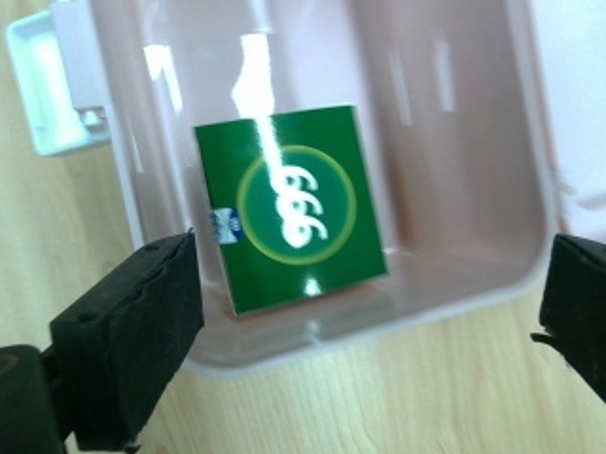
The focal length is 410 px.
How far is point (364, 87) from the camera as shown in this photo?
0.884ft

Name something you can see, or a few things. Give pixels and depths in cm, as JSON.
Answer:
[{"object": "packet", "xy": [288, 222], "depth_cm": 18.6}]

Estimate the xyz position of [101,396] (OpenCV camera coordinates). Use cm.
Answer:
(-3.1, 2.6, 6.6)

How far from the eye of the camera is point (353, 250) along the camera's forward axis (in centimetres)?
19.2

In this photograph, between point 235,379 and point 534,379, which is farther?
point 534,379

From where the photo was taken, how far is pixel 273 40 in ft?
0.85

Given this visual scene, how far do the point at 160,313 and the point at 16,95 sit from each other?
0.22m

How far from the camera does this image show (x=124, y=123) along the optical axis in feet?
0.45

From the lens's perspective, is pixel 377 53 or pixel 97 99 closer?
pixel 97 99

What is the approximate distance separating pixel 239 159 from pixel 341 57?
12.9 centimetres

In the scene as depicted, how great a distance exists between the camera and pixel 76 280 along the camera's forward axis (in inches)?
9.64

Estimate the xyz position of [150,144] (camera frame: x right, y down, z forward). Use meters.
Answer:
(-0.085, -0.047, 0.239)

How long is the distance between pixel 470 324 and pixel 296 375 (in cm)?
13.1

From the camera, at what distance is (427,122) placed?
25.2cm

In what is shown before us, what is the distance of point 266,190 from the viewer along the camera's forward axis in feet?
0.60

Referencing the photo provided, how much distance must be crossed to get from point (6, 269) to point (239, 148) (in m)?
0.16

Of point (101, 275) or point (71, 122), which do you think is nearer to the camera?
point (71, 122)

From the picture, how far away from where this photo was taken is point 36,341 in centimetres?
24.2
